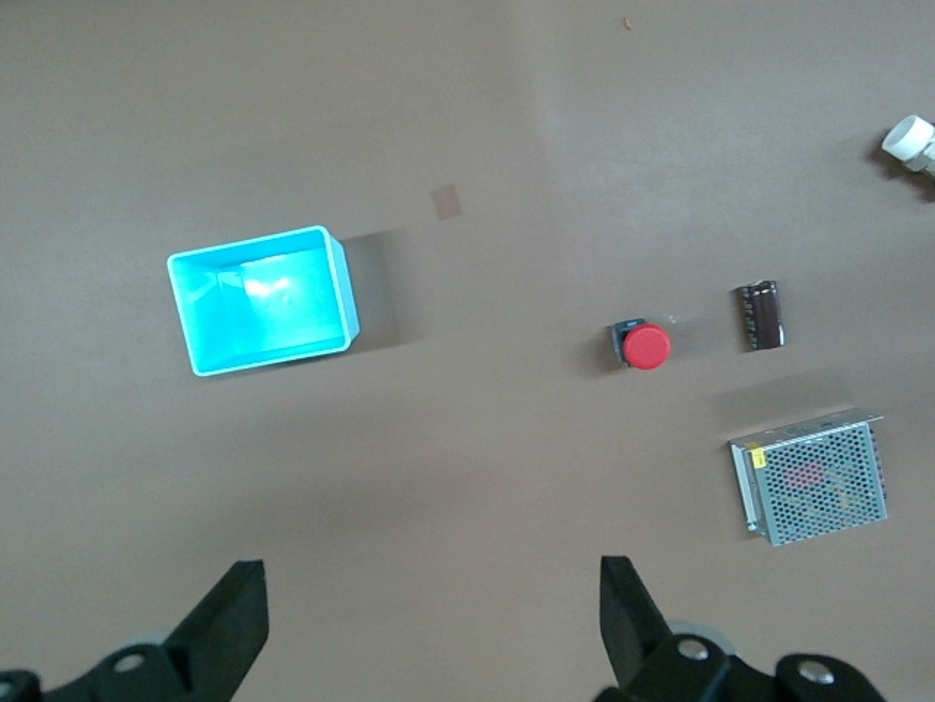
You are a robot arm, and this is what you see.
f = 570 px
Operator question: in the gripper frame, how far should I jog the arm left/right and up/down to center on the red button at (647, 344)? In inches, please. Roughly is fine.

right by 6 / up by 2

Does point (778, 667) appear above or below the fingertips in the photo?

below

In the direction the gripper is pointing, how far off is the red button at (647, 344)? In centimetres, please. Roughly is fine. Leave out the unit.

32

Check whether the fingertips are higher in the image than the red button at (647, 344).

no

